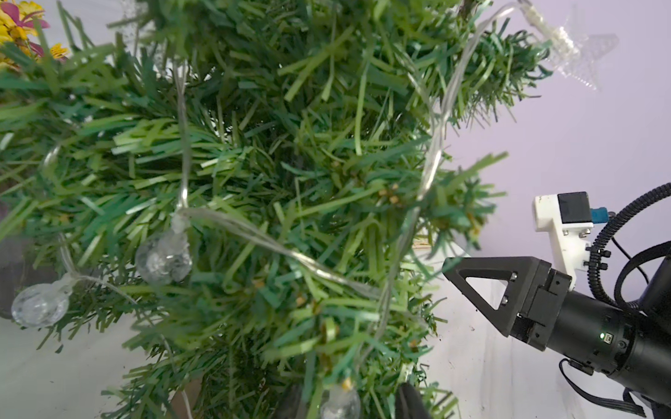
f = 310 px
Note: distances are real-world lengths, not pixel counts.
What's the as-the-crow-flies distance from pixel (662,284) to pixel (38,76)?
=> 37.2 cm
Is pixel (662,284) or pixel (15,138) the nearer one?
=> pixel (15,138)
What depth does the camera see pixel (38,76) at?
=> 9.9 cm
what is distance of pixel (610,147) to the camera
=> 53.2 cm
